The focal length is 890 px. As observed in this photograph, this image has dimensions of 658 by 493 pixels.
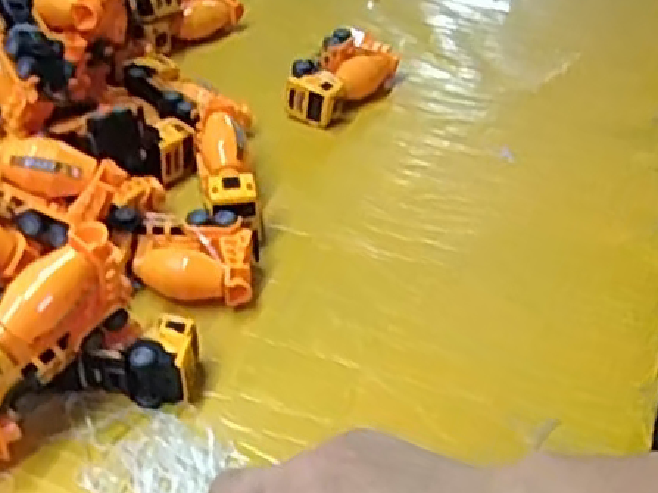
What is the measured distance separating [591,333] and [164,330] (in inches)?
10.13

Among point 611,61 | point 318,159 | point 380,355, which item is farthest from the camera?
point 611,61

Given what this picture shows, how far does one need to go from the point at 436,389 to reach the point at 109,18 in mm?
388

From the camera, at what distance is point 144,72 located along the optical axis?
2.284 feet

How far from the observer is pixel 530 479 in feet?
1.202

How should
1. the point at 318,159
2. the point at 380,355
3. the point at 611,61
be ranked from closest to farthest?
the point at 380,355, the point at 318,159, the point at 611,61

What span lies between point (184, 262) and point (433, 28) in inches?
16.24

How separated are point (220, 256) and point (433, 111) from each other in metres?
0.263

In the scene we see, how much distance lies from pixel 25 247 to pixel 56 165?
0.051 m

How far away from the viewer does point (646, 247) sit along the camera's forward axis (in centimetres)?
60.4

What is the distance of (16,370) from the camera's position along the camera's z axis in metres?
0.442

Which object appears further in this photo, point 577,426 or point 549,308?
point 549,308

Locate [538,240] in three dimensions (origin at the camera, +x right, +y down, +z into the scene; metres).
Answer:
(0.143, -0.004, 0.610)

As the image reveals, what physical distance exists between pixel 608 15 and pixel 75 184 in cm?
56.3

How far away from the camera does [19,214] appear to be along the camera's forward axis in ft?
1.693

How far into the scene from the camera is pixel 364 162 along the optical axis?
0.665 metres

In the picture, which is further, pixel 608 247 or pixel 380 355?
pixel 608 247

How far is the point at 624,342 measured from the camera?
539mm

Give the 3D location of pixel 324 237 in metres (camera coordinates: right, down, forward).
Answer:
(-0.003, -0.006, 0.610)

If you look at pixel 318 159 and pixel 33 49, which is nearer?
pixel 33 49

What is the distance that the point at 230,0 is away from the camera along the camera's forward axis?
815 millimetres

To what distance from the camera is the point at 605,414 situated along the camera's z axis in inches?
19.35

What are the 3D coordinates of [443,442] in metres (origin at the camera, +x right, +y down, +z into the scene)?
(0.062, 0.106, 0.479)
